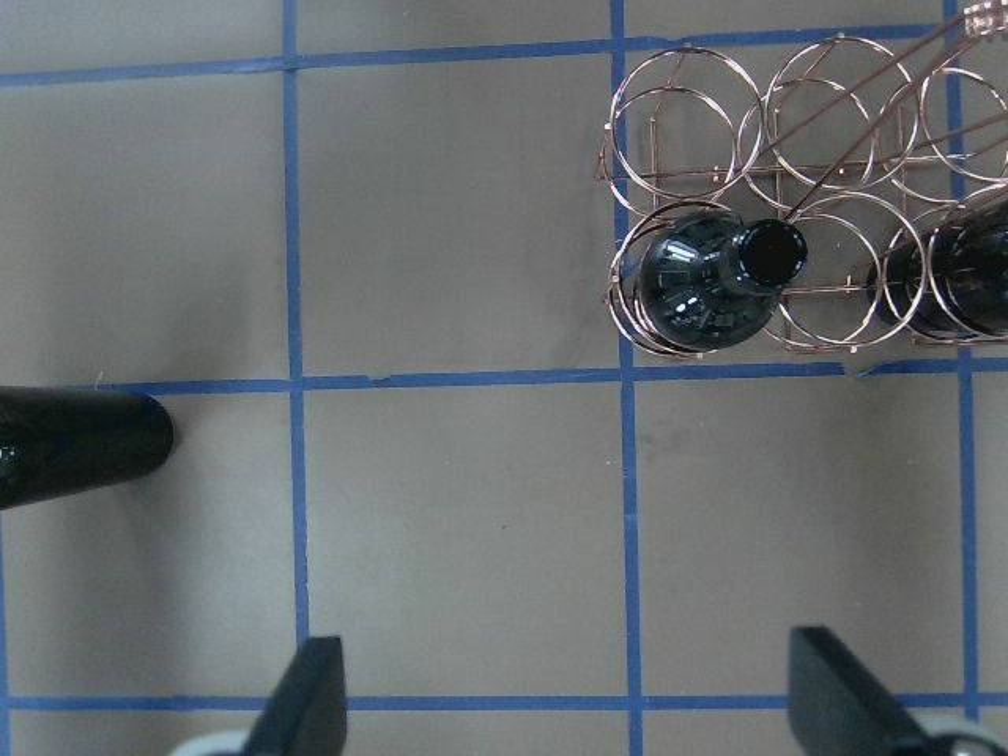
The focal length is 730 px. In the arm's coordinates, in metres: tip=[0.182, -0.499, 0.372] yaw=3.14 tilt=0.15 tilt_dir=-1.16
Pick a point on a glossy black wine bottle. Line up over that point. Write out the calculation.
Glossy black wine bottle: pixel (68, 441)
Going straight down, the gripper lands at: (558, 481)
Gap right in the picture ≈ -0.290 m
Gap up in the picture ≈ 0.039 m
Picture right, in the arm's axes = (cos(yaw), sin(yaw)) = (cos(3.14), sin(3.14)) = (-1.000, 0.002)
Picture up, in the arm's axes = (-sin(yaw), cos(yaw)) = (-0.002, -1.000)
Move = gap right * picture right + gap up * picture up = -0.290 * (-1.000, 0.002) + 0.039 * (-0.002, -1.000) = (0.290, -0.040) m
Goal = tip + move = (0.182, -0.499) + (0.290, -0.040) = (0.472, -0.539) m
Distance to move = sqrt(0.290^2 + (-0.040)^2) = 0.293 m
Lined up already (within 0.02 m)? 0.293 >= 0.02, so no
